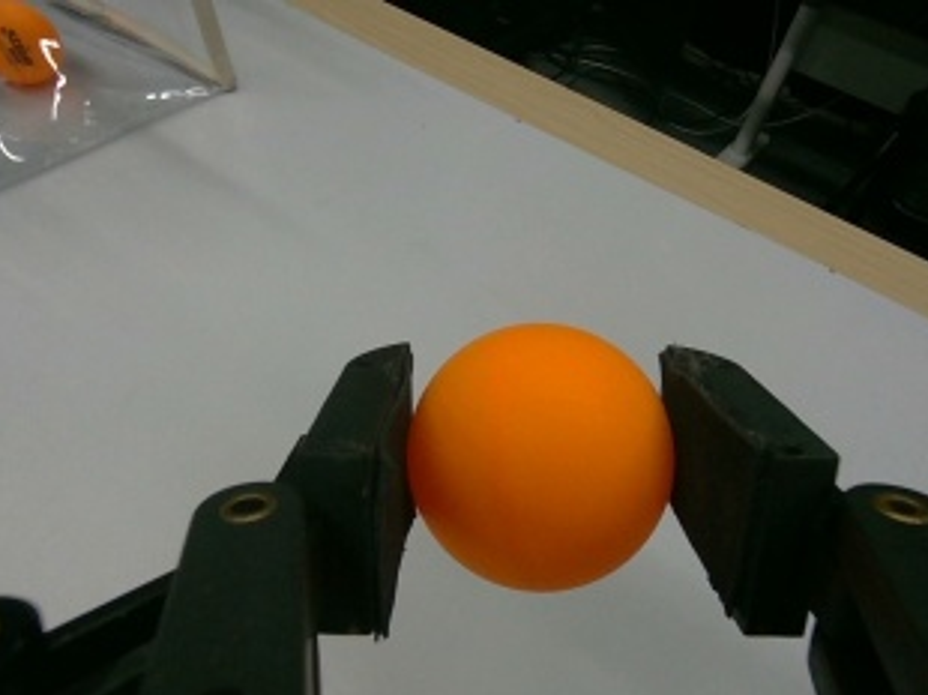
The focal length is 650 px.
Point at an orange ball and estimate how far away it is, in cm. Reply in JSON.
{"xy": [540, 450], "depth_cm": 8.0}
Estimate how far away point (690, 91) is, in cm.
175.1
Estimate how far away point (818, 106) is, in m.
1.586
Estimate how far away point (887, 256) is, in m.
0.386
